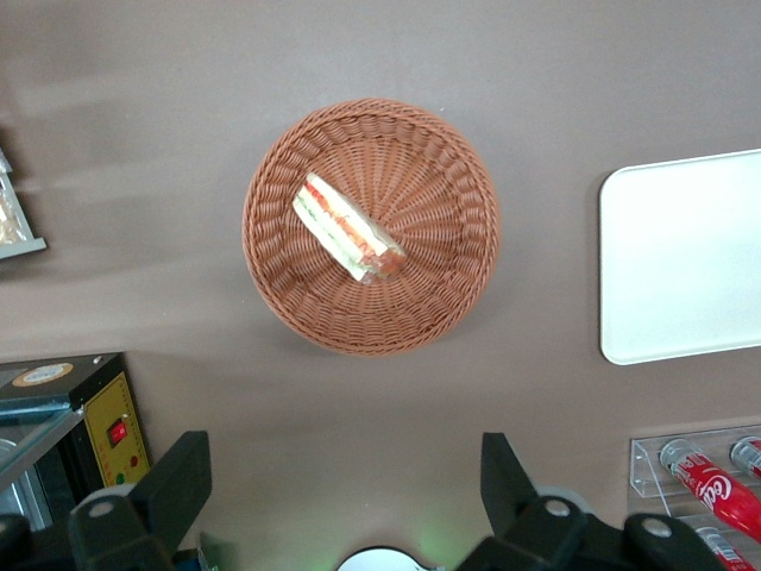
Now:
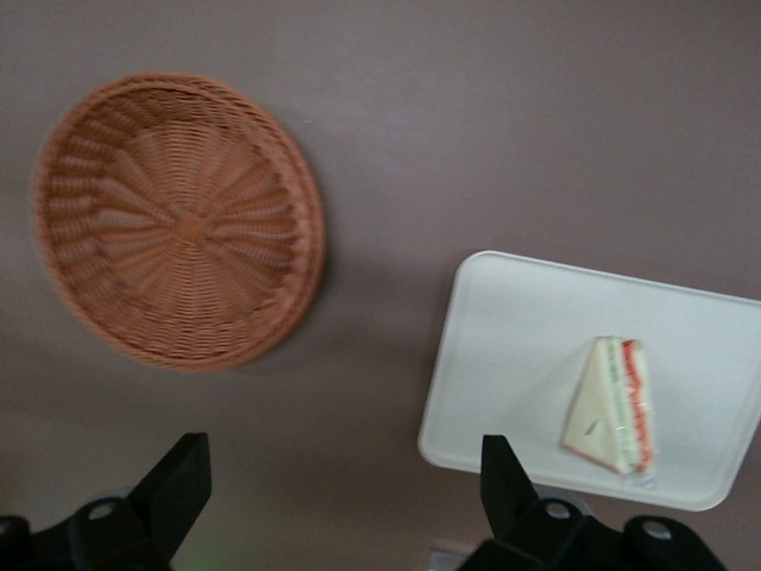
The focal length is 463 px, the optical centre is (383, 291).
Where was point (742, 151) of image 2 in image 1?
out of view
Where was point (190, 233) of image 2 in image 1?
hidden
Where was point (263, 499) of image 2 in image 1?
[479, 444]
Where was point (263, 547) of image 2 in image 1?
hidden
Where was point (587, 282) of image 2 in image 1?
[714, 166]
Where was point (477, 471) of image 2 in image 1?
[657, 360]
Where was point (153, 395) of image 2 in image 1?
[366, 386]
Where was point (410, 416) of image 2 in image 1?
[588, 332]
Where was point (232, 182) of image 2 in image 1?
[395, 181]
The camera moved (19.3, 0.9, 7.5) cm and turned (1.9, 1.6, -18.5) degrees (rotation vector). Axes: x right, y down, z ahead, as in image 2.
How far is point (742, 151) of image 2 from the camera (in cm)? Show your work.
In image 1: out of view, so can't triangulate
Depth by eye ~ 46.7 cm
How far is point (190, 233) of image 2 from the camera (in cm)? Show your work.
In image 1: hidden, so can't triangulate
Depth by eye ~ 49.3 cm
